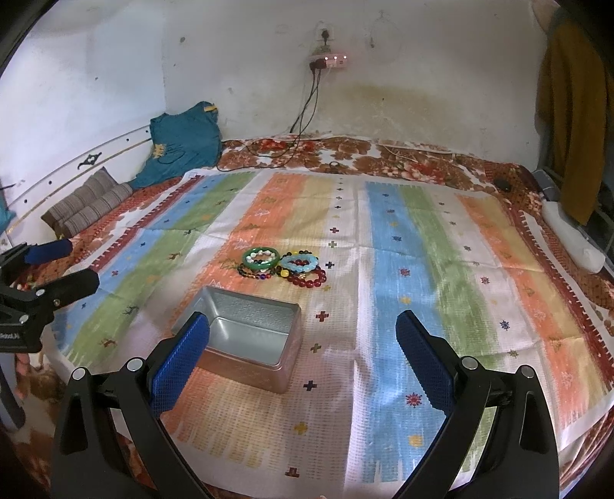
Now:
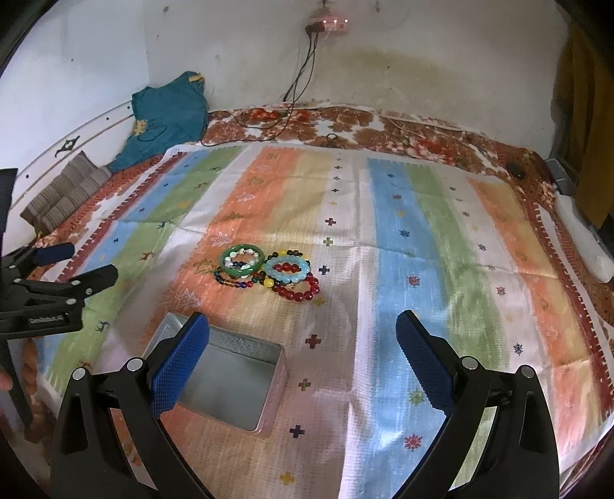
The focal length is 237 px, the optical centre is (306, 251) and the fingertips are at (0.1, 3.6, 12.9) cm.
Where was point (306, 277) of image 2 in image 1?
[315, 268]
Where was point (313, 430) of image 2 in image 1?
[324, 383]
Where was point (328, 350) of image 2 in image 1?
[334, 321]
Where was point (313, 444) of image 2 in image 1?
[324, 395]
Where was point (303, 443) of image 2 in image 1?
[315, 394]
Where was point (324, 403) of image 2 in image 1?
[332, 361]
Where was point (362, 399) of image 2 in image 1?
[365, 357]
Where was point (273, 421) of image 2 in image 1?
[289, 377]
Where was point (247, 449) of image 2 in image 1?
[264, 404]
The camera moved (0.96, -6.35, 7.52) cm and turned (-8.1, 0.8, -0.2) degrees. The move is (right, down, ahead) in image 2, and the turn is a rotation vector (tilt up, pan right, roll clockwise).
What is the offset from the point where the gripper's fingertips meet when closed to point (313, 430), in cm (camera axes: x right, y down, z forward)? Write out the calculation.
Match in image 1: (324, 383)
Lens distortion: too large to triangulate
Depth ≈ 19.0 cm
Right of the camera ≈ 0.7 cm
Down from the camera ≈ 18.3 cm
Offset = (right, down, depth) - fingertips = (0.7, 18.3, 19.0) - (0.1, 3.6, 12.9) = (0.6, 14.7, 6.1) cm
Between the fingers? no
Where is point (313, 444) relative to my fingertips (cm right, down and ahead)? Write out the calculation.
Match in image 1: (324, 395)
Lens distortion: too large to triangulate
Depth ≈ 17.8 cm
Right of the camera ≈ 0.7 cm
Down from the camera ≈ 19.4 cm
Offset = (right, down, depth) - fingertips = (0.7, 19.4, 17.8) - (0.1, 3.6, 12.9) = (0.6, 15.8, 4.9) cm
Between the fingers? no
